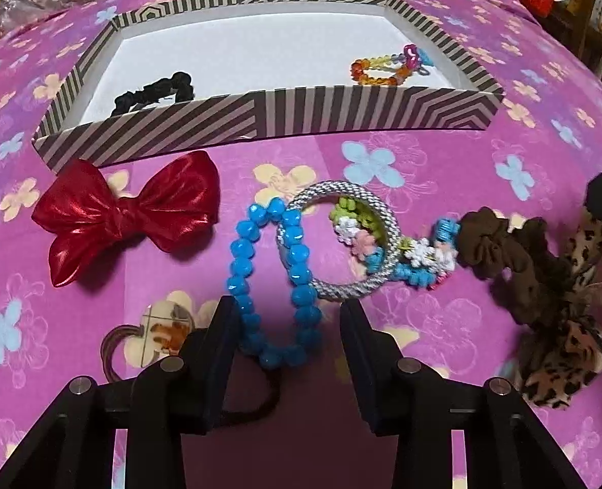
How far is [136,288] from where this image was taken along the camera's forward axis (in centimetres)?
13.6

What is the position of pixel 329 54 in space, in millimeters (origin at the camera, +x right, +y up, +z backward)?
(27, 167, -241)

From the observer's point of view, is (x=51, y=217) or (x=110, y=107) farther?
(x=110, y=107)

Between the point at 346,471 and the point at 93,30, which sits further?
the point at 93,30

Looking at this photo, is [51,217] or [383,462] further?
[51,217]

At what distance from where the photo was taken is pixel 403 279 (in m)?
0.140

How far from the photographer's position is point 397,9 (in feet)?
0.898

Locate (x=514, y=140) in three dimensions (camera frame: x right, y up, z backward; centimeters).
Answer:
(17.8, 8.4, -20.6)

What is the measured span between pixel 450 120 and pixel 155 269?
20.9cm

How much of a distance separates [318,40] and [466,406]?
0.304 metres

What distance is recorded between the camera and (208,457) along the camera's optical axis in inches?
4.02

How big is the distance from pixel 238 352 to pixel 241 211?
2.82 inches

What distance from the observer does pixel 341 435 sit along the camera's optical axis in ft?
0.361

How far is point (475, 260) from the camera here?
13.9 cm

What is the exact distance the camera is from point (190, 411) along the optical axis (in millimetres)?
62

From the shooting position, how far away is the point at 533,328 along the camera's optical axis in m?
0.132

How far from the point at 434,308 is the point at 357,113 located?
4.69 inches
